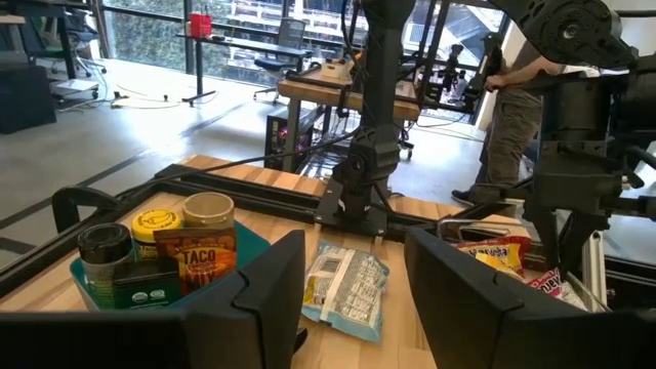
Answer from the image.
Tell me the distance from the viewpoint to pixel (583, 65). Use mm. Answer: From the viewpoint of this photo, pixel (583, 65) is 306 millimetres away.
Give me the direct distance from pixel (38, 159) to pixel (223, 262). Use mm. Answer: The actual distance between pixel (38, 159) and pixel (223, 262) is close to 2966 millimetres.
What's the spatial distance between pixel (438, 147) and pixel (583, 65)? Use mm. Answer: The distance separating pixel (438, 147) and pixel (583, 65) is roughly 3850 millimetres.
Report the point-to-point distance between pixel (209, 265) and pixel (269, 183). Use mm. Answer: The distance from pixel (209, 265) to pixel (269, 183) is 352 millimetres.
Is distance camera to pixel (209, 265) smaller than 250 millimetres? True or false? Answer: false
Quick one: depth of pixel (38, 159)? Use mm. Answer: The distance from the camera to pixel (38, 159) is 2472 millimetres.
Taking 800 millimetres as the threshold, is pixel (223, 262) beyond it from the camera? True or false? Answer: false
For my depth test, please say which of pixel (269, 183) and pixel (569, 104) is the farther object. Answer: Between pixel (269, 183) and pixel (569, 104), the greater distance from the camera belongs to pixel (269, 183).
